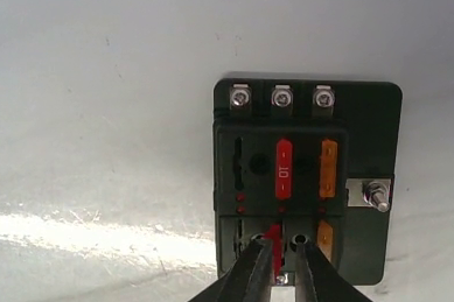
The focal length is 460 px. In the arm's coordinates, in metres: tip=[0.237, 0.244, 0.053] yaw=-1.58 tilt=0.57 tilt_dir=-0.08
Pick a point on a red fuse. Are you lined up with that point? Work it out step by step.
Red fuse: pixel (284, 152)
Where the gripper would land: (273, 223)
Offset right in the image: about 0.004 m
Offset up in the image: about 0.027 m
Image right, in the arm's axes = (cos(yaw), sin(yaw)) = (cos(-1.58), sin(-1.58)) = (-0.009, -1.000)
Image up, in the arm's axes = (-sin(yaw), cos(yaw)) = (1.000, -0.009)
Move = offset right * image right + offset up * image up = 0.004 * (-0.009, -1.000) + 0.027 * (1.000, -0.009) = (0.027, -0.004) m
New position = tip + move = (0.237, 0.244) + (0.027, -0.004) = (0.264, 0.240) m
Length of the move = sqrt(0.027^2 + (-0.004)^2) = 0.027 m
Lined up (within 0.02 m)? 0.027 >= 0.02, so no
